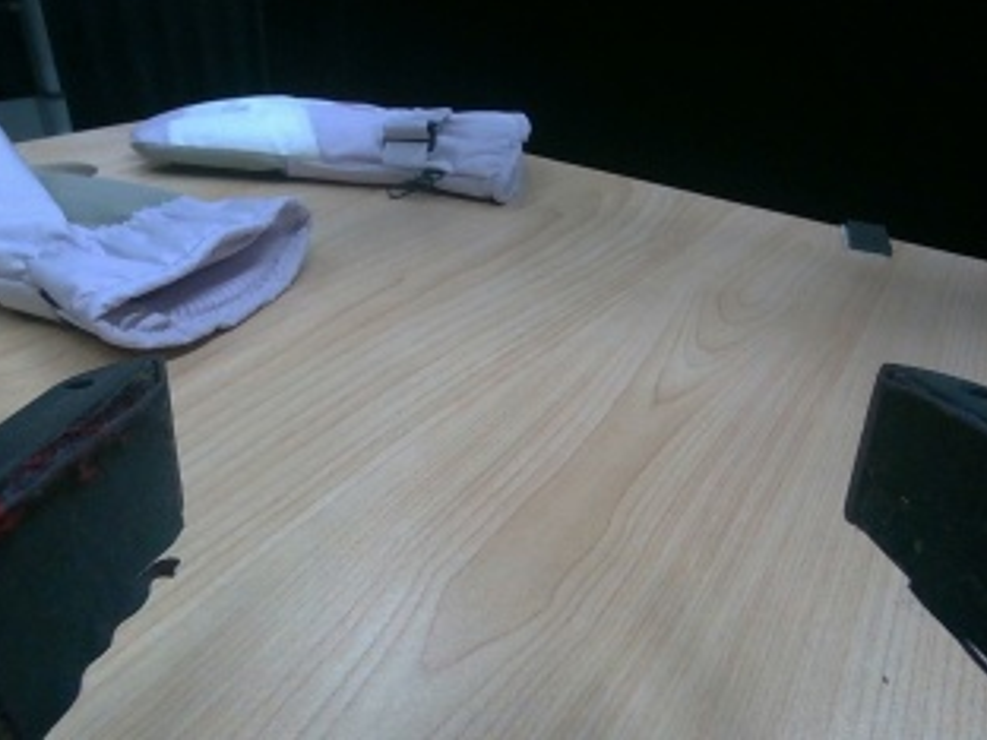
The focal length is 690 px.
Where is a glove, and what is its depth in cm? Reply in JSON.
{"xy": [324, 140], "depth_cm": 40.7}
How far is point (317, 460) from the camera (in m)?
0.20
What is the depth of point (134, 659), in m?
0.14
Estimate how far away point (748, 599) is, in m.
0.17
